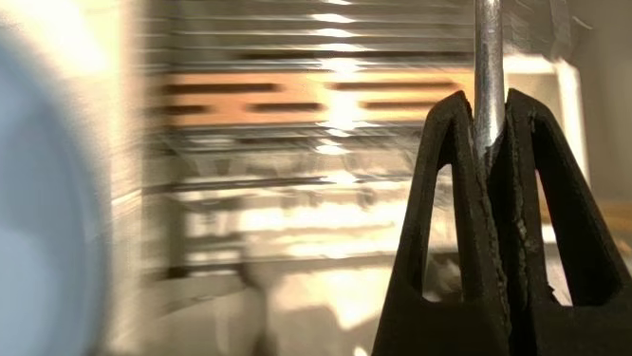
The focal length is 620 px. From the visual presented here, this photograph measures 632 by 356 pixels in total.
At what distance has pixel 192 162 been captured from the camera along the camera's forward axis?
1.823 ft

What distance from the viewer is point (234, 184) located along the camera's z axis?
55.8 centimetres

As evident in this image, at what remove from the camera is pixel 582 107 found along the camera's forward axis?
0.533 meters

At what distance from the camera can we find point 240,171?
558mm

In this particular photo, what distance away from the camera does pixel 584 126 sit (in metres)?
0.529

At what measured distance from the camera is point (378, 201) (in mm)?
554

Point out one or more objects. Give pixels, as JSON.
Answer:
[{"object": "pull-out dish rack", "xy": [313, 71]}]

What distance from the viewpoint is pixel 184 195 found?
553 millimetres

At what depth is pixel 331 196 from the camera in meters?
0.558
